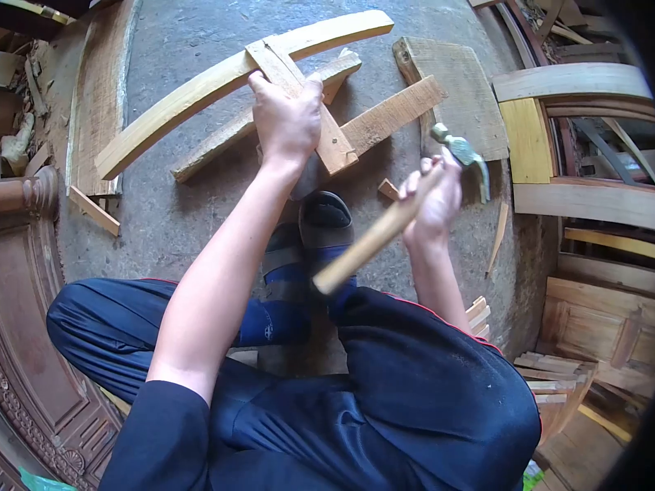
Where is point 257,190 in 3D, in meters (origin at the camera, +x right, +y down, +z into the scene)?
(-0.067, -0.054, 0.236)

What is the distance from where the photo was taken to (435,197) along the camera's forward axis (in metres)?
0.28

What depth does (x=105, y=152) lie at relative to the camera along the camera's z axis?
0.23 meters

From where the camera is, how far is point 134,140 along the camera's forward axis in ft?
0.78

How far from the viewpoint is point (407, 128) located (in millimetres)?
542

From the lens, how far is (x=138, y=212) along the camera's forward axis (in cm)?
45.1

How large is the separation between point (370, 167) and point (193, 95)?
396mm

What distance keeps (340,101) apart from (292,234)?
324 millimetres

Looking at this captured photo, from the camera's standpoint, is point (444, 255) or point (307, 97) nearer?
point (307, 97)

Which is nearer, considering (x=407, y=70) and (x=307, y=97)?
(x=307, y=97)

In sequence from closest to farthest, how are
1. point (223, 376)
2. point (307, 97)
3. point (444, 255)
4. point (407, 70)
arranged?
point (307, 97) < point (444, 255) < point (223, 376) < point (407, 70)

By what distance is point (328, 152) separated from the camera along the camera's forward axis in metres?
0.28

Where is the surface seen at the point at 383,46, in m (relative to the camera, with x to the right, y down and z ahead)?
(0.168, -0.522, 0.500)

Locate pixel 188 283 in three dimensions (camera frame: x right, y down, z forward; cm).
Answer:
(-12.7, 3.6, 20.5)

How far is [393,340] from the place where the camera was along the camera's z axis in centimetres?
23.9

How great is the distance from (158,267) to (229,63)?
0.46m

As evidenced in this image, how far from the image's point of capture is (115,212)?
1.420 feet

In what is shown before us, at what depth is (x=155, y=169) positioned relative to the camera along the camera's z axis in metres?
0.45

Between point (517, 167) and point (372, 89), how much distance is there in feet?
1.70

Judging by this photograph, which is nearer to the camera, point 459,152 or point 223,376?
point 459,152

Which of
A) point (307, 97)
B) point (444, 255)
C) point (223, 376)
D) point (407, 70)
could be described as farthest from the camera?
point (407, 70)

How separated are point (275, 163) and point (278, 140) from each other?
0.090ft

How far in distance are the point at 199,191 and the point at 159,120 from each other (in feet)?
0.82
